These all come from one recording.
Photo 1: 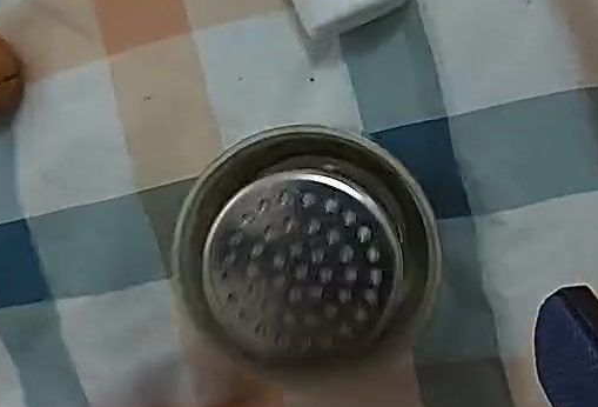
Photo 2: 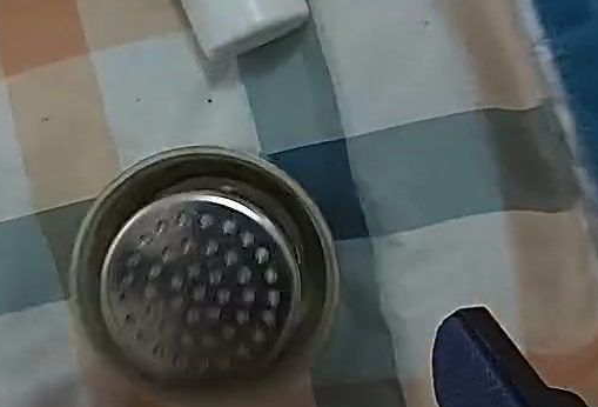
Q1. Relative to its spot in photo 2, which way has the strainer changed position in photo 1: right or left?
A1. right

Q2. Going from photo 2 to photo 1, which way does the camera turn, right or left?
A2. left

